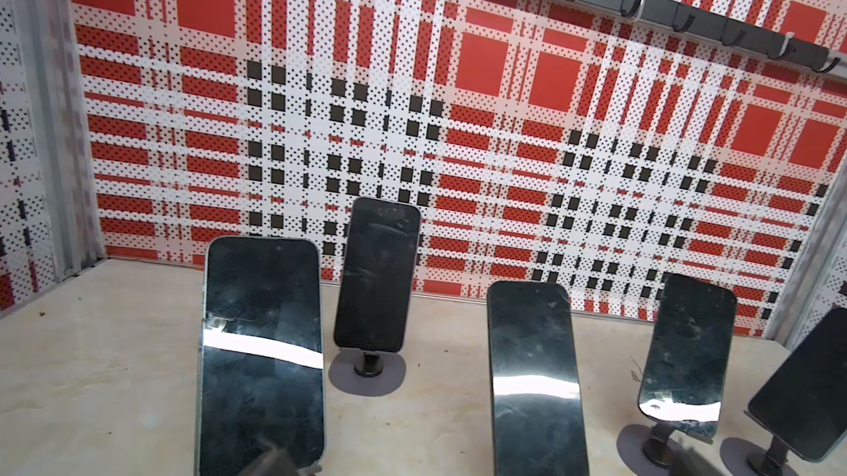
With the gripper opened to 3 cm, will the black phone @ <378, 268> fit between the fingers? No.
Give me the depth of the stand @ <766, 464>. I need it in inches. About 16.9 in.
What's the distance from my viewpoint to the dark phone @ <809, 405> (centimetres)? About 39.6 cm.
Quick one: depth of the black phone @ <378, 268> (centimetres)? About 40.4 cm.
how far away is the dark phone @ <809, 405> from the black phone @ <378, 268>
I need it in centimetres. About 44.9 cm.
